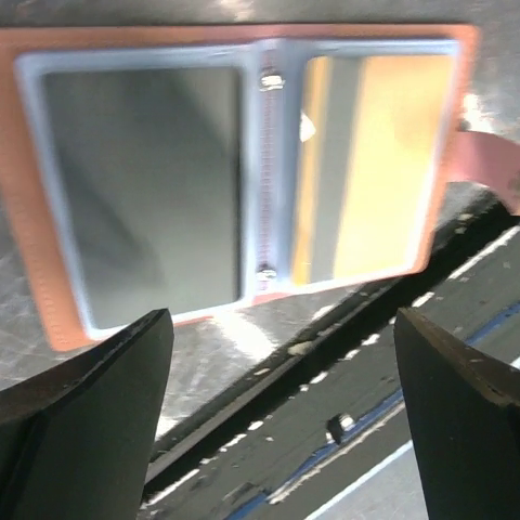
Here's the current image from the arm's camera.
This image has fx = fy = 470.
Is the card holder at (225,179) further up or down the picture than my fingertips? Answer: up
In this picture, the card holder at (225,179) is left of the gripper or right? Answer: left
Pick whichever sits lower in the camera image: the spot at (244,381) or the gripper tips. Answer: the spot at (244,381)
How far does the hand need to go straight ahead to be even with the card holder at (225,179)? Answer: about 0.036 metres
